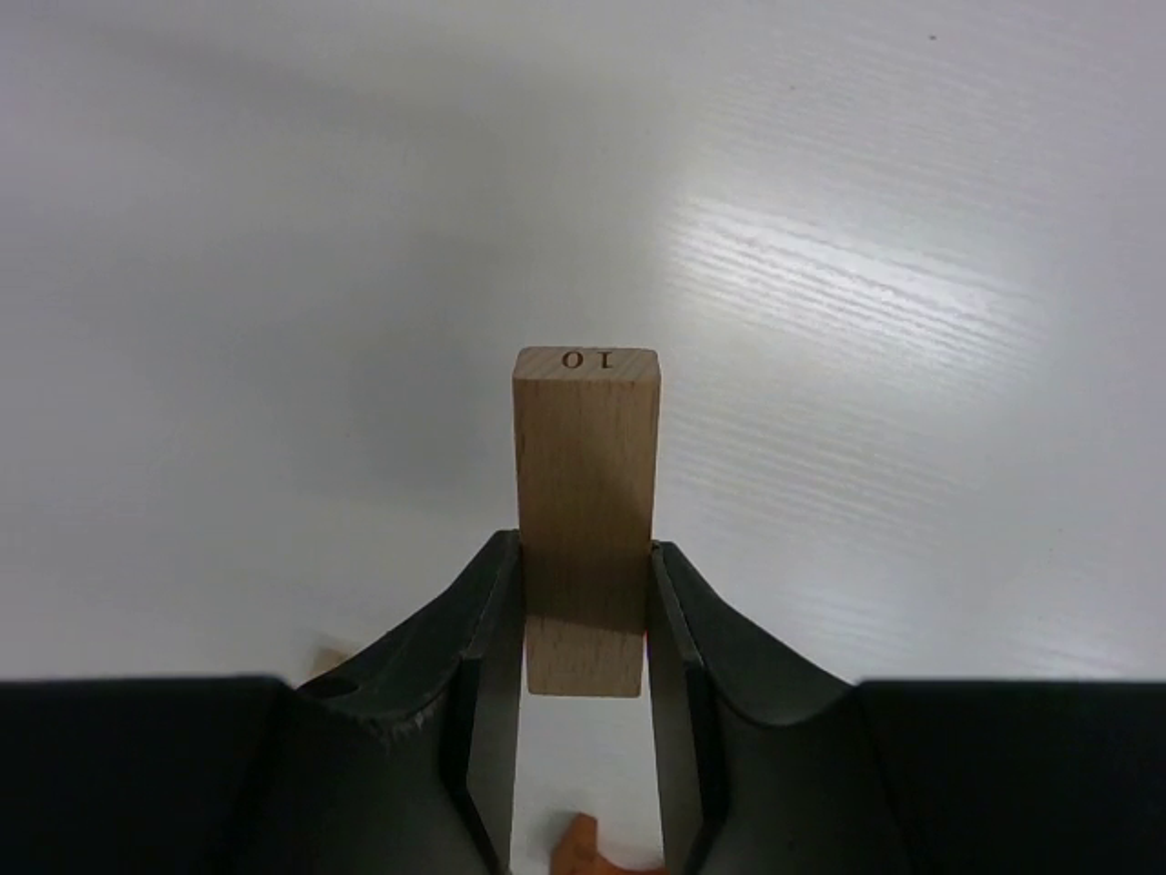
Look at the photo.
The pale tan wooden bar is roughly 2.3 centimetres across.
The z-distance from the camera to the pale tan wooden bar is 12.3 centimetres.
